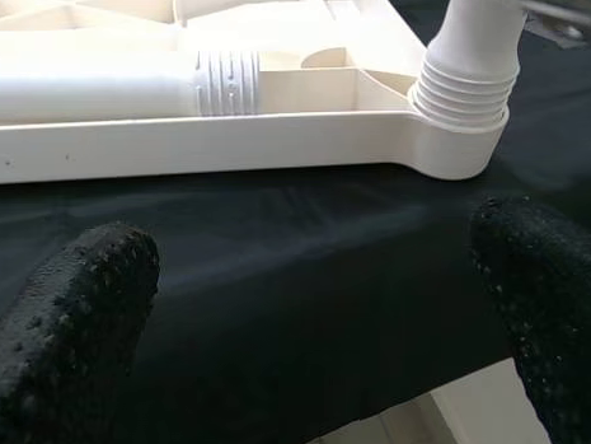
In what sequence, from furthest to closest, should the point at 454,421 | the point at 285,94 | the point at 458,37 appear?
1. the point at 454,421
2. the point at 285,94
3. the point at 458,37

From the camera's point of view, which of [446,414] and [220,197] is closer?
[220,197]

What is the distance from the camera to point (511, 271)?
0.087m

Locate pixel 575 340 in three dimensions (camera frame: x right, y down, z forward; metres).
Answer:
(0.038, 0.016, 0.071)

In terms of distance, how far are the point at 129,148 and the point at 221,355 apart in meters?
0.105

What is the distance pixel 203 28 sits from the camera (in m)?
0.384

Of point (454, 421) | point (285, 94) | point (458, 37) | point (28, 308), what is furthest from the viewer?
point (454, 421)

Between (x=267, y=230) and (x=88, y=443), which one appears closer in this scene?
(x=88, y=443)

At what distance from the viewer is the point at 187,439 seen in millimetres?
236

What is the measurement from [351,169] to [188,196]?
8.3cm

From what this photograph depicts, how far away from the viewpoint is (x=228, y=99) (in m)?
0.241

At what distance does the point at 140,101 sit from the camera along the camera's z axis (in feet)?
0.779

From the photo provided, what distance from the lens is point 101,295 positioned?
0.247 ft

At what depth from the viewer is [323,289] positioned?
0.738ft

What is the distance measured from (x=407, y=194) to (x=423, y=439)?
736mm

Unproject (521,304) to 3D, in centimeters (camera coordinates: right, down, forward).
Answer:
(3.6, 1.3, 8.4)

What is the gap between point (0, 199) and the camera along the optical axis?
0.795 feet

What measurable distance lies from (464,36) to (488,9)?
1.5cm

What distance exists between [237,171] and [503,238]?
188 mm

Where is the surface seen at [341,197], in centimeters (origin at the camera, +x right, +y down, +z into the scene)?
(2.2, -1.2, 25.3)

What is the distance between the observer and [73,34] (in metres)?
0.318

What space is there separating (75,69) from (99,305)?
7.76 inches
